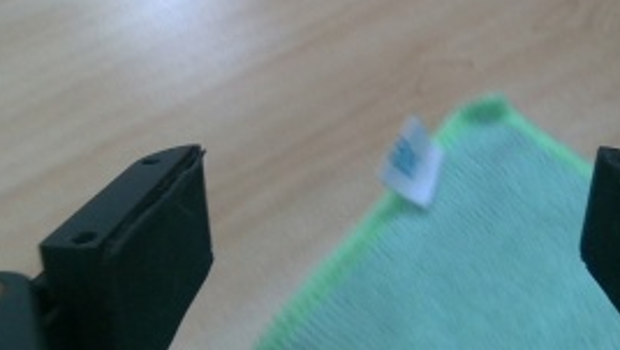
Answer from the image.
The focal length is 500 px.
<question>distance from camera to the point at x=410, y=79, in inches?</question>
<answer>8.2 in</answer>
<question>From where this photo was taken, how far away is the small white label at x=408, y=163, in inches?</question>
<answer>7.2 in</answer>
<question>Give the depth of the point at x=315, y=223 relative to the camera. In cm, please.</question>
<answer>17.4 cm</answer>
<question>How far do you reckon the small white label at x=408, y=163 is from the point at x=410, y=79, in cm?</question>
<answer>4.4 cm</answer>
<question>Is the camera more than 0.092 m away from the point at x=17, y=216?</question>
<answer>yes</answer>
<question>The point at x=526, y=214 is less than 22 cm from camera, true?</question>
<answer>yes</answer>
